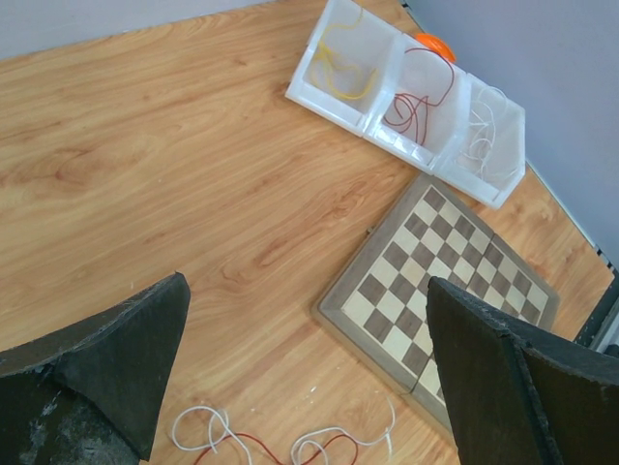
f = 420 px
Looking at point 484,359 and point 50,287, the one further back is point 50,287.
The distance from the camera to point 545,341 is 90 millimetres.
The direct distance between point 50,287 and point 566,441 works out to 432 millimetres.
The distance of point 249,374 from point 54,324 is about 190 millimetres.
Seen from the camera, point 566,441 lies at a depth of 70 millimetres.
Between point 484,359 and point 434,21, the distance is 908 millimetres.
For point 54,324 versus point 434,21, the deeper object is point 434,21.
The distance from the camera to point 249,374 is 431 millimetres.
